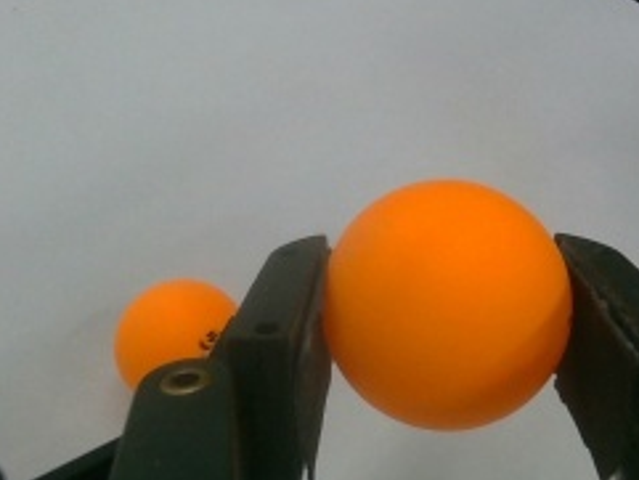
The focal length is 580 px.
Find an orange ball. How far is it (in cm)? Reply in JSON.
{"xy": [449, 287], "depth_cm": 6.9}
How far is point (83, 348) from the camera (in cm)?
19.4
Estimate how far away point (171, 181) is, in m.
0.245
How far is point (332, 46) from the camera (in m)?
0.331
